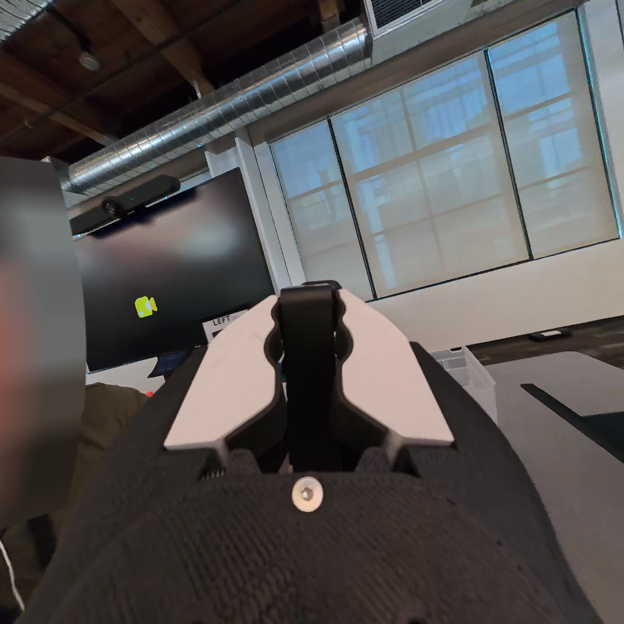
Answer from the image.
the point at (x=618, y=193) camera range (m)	2.325
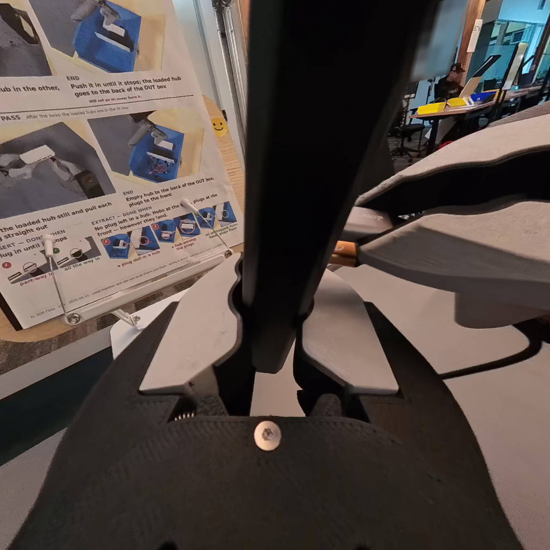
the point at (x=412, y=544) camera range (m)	0.037
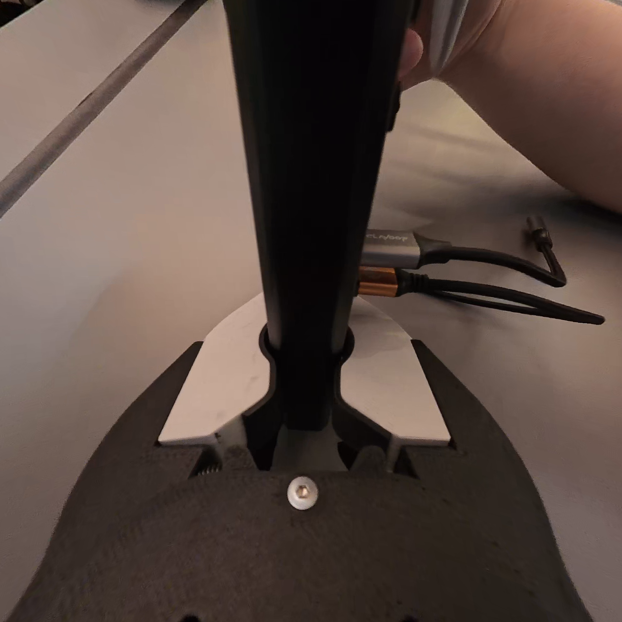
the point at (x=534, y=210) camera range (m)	0.220
